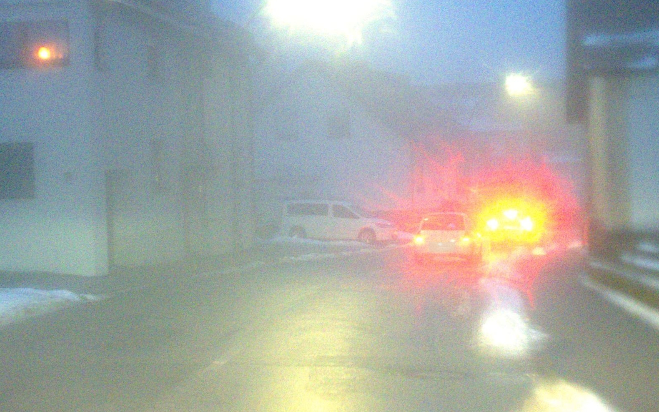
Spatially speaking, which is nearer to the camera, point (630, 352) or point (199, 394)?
point (199, 394)

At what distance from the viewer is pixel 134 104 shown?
30.8m

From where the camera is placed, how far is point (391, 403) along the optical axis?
35.8 feet

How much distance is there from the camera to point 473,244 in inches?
1484

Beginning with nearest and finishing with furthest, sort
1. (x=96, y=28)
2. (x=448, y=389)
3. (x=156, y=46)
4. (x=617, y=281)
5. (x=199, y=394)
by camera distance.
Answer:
(x=199, y=394)
(x=448, y=389)
(x=617, y=281)
(x=96, y=28)
(x=156, y=46)

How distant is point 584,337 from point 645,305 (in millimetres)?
3663

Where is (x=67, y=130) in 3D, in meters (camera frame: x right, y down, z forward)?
(-5.22, -1.49, 28.38)

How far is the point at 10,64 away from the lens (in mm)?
28598

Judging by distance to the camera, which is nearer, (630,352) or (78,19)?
(630,352)

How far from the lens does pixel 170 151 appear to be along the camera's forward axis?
115 feet

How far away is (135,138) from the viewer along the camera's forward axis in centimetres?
3077

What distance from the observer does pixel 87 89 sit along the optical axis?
92.9 ft

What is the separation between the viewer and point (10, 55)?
32.0 metres

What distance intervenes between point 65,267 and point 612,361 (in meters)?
17.2

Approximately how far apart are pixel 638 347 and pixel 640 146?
16.9m

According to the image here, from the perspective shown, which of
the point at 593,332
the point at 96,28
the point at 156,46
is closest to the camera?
the point at 593,332

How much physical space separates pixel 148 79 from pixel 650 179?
36.9ft

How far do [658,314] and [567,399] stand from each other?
8766mm

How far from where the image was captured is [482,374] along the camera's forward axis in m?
13.4

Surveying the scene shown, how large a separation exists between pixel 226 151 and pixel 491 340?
86.1ft

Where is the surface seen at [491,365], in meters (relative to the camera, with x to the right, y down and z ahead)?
(1.56, 1.52, 13.75)

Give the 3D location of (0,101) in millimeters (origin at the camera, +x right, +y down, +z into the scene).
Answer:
(-6598, -2077, 28569)

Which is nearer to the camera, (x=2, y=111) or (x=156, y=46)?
(x=2, y=111)
